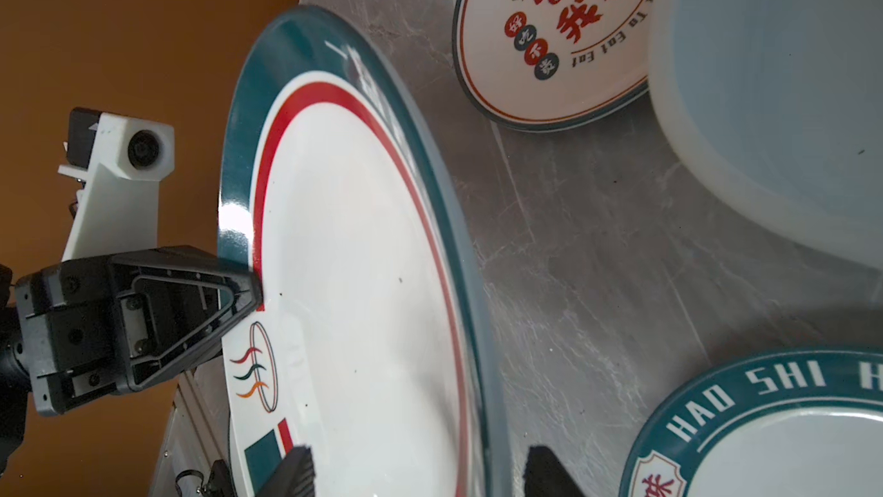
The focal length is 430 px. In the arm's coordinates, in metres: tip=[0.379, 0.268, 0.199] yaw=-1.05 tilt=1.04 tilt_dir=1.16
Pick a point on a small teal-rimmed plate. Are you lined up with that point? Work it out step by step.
Small teal-rimmed plate: pixel (360, 360)
Where the gripper would land if lowered straight down: (661, 410)
Offset right in the picture ≈ -0.053 m
Offset up in the picture ≈ 0.022 m
Picture right, in the arm's axes = (cos(yaw), sin(yaw)) = (cos(-1.05), sin(-1.05)) = (0.498, -0.867)
Picture up, in the arm's axes = (-sin(yaw), cos(yaw)) = (0.867, 0.498)
Move = offset right × picture right + offset up × picture up = -0.053 × (0.498, -0.867) + 0.022 × (0.867, 0.498) = (-0.007, 0.057) m
Target = tip + move = (0.379, 0.268) + (-0.007, 0.057) = (0.372, 0.325) m
Length of the move = √((-0.007)² + 0.057²) = 0.057 m
Lined up (within 0.02 m)? 0.057 ≥ 0.02, so no
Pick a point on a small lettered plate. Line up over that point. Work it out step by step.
Small lettered plate: pixel (837, 483)
Where the gripper would land if lowered straight down: (661, 410)
Offset right in the picture ≈ 0.056 m
Offset up in the picture ≈ -0.023 m
Picture right, in the arm's axes = (cos(yaw), sin(yaw)) = (cos(-1.05), sin(-1.05)) = (0.498, -0.867)
Picture up, in the arm's axes = (-sin(yaw), cos(yaw)) = (0.867, 0.498)
Move = offset right × picture right + offset up × picture up = 0.056 × (0.498, -0.867) + (-0.023) × (0.867, 0.498) = (0.008, -0.060) m
Target = tip + move = (0.379, 0.268) + (0.008, -0.060) = (0.387, 0.208) m
Length of the move = √(0.008² + (-0.060)²) = 0.061 m
Lined up before the move (within 0.02 m)? 0.061 ≥ 0.02, so no
